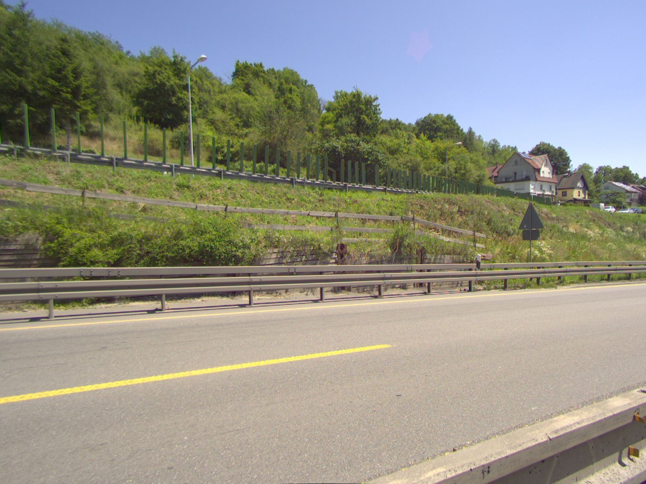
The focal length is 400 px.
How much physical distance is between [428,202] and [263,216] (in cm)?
1228

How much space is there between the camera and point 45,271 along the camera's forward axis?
7.51 metres

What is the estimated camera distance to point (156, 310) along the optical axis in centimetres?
834

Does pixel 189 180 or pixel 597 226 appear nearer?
pixel 189 180

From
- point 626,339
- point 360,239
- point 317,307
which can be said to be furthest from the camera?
point 360,239

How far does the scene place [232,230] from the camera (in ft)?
36.7

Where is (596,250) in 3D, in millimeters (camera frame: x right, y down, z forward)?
(16756, 512, 24068)

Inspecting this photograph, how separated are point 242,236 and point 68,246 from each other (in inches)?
166

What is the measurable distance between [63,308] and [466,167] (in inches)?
2030

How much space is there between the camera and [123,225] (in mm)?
9994

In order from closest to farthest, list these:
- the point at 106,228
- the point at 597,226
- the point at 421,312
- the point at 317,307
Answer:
1. the point at 421,312
2. the point at 317,307
3. the point at 106,228
4. the point at 597,226

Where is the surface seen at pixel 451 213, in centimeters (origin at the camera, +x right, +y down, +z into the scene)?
(786, -166, 2413)

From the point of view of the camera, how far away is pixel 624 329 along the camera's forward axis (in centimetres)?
704

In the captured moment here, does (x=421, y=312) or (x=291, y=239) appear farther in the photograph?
(x=291, y=239)

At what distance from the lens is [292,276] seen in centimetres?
984

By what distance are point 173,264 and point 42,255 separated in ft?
9.14

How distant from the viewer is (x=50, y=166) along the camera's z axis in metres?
11.9

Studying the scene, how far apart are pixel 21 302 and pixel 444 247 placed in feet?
44.0

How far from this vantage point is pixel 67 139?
3099 centimetres

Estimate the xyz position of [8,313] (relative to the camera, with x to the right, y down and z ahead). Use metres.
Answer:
(-6.15, 1.34, 7.86)

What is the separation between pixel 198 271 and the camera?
351 inches

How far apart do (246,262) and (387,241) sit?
544cm

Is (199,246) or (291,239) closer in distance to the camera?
(199,246)
